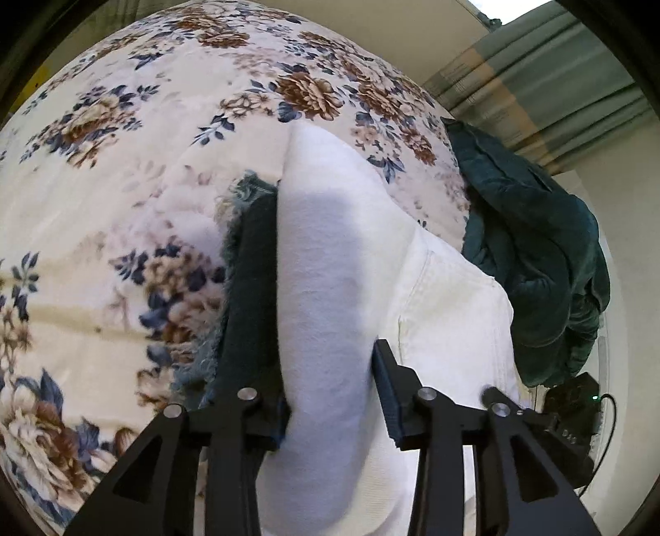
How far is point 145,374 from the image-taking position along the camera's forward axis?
0.590 feet

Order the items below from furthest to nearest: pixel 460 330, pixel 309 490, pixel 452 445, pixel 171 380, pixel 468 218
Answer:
pixel 468 218
pixel 171 380
pixel 460 330
pixel 309 490
pixel 452 445

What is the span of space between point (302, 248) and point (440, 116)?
0.919m

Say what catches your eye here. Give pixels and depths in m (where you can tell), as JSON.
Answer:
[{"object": "floral bedspread", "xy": [123, 144]}, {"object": "dark green garment", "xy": [532, 248], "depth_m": 0.417}]

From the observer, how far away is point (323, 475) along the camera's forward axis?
0.077 m

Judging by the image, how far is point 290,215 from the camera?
11.0cm

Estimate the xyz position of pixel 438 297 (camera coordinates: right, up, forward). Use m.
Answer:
(0.072, -0.011, 0.158)

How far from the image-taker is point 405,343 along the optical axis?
138mm

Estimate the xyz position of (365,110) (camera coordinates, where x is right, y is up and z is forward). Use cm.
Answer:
(7.7, 38.5, 46.7)

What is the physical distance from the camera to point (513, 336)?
480 millimetres

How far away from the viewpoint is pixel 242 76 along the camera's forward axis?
32.5 centimetres

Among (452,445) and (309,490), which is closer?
(452,445)

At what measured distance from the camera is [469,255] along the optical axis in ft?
1.588

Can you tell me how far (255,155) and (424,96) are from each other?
0.773 m

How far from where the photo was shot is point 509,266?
443mm

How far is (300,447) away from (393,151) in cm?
53.9

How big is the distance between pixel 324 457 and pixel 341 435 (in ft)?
0.037

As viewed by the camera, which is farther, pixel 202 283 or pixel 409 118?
pixel 409 118
